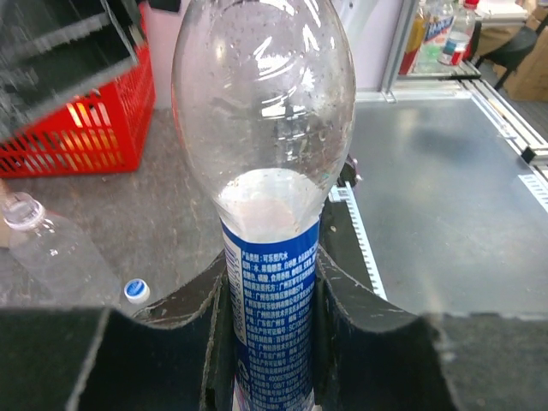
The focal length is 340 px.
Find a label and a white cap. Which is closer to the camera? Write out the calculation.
Label: pixel (271, 276), depth ≈ 9.2 cm
White cap: pixel (135, 290), depth ≈ 45.7 cm
Comparison: 9.2 < 45.7
Answer: label
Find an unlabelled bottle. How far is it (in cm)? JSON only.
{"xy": [50, 246], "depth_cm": 32.9}
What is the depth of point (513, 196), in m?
0.613
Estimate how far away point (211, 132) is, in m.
0.085
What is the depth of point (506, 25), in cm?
118.6
